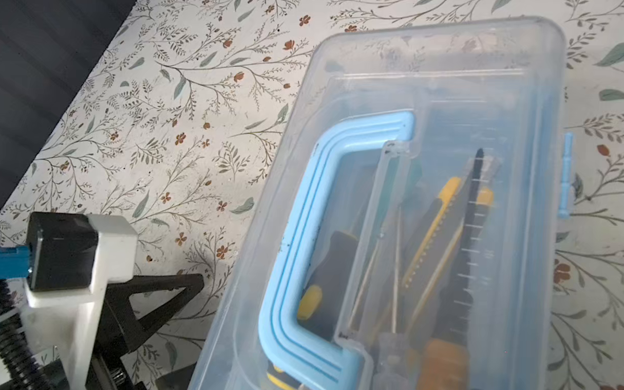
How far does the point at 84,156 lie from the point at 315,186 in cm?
46.6

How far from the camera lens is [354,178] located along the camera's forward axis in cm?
18.2

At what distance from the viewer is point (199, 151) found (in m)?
0.42

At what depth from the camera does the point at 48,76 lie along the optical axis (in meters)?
0.61

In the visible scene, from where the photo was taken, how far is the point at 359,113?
0.20 metres

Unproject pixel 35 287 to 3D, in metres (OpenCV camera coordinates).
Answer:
(-0.135, 0.043, 0.170)

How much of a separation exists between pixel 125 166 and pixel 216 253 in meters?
0.21

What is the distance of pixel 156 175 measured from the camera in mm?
431

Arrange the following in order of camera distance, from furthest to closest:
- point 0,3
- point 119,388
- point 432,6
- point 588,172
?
point 0,3, point 432,6, point 588,172, point 119,388

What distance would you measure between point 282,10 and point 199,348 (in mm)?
410

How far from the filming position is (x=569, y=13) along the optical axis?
31.5 cm

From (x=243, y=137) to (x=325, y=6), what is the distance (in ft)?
0.64

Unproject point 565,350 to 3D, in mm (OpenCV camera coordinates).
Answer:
(159, 92, 208)

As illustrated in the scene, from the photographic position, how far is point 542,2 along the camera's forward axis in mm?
332

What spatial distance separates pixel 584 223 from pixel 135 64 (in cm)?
61.5

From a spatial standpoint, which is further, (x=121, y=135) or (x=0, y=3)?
(x=0, y=3)

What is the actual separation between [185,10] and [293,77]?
29.3cm

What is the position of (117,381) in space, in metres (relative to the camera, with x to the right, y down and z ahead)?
(-0.125, 0.113, 0.221)

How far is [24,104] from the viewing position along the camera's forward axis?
1.905 feet

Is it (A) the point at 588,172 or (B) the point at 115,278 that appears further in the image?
(A) the point at 588,172

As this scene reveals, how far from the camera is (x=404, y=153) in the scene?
17.5 centimetres

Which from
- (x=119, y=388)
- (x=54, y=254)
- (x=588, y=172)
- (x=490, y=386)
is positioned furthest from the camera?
(x=588, y=172)

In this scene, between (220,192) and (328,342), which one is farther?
(220,192)
